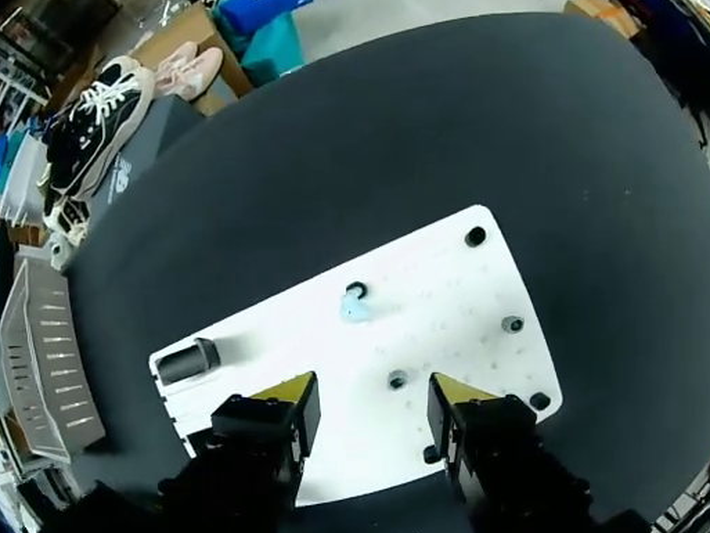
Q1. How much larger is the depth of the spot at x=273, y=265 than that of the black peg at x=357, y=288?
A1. by 1.2 inches

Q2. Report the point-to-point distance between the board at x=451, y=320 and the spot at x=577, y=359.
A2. That's roughly 4.2 inches.

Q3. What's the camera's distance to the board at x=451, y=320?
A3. 6.7 inches or so.

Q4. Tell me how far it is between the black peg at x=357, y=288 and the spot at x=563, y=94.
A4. approx 9.9 inches

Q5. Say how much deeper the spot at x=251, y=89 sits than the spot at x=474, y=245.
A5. 27.7 inches.

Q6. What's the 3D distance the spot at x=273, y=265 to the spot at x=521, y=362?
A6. Estimated: 7.1 inches.

